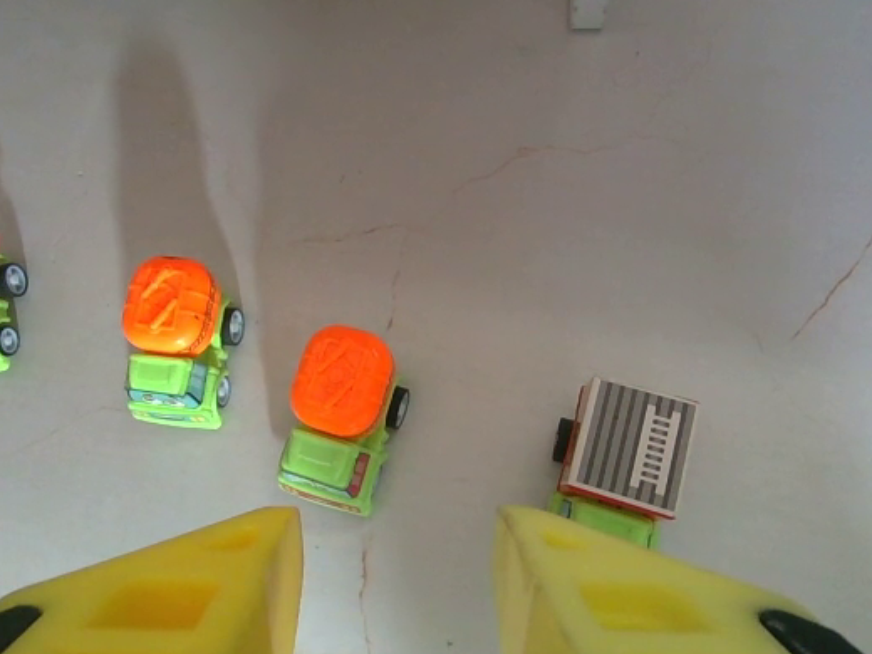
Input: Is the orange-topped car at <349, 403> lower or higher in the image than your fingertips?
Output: Higher.
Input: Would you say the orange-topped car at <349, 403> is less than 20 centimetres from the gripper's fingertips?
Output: Yes.
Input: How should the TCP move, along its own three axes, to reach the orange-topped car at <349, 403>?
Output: 1.3 centimetres to the left, 3.1 centimetres down, 7.6 centimetres forward.
